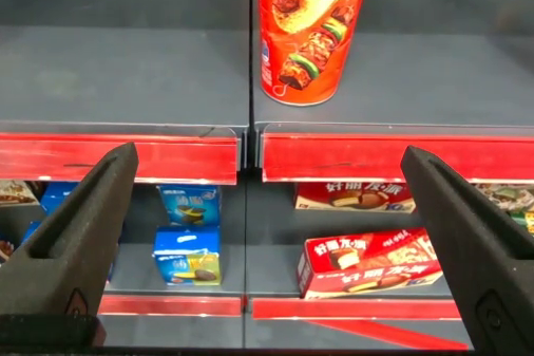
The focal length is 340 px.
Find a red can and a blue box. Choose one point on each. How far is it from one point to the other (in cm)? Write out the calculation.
Red can: at (308, 3), depth ≈ 22.3 cm
Blue box: at (187, 248), depth ≈ 48.9 cm
Difference across the image ≈ 25.7 cm
Depth difference = 48.9 - 22.3 = 26.6 cm
Total distance = √(difference across the image² + depth difference²) = √(25.7² + 26.6²) = 37.0 cm
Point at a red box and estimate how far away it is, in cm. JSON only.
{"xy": [356, 264], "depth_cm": 49.8}
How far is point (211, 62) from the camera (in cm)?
31.0
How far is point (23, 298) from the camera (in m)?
0.067
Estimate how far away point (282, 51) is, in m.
0.248
